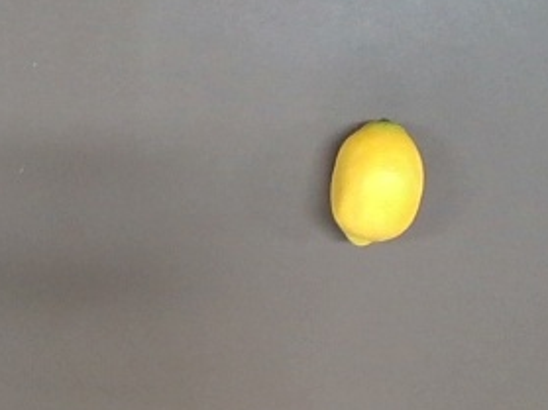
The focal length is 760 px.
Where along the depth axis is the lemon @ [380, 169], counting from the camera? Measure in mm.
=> 521 mm.
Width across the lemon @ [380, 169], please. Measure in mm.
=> 62 mm.
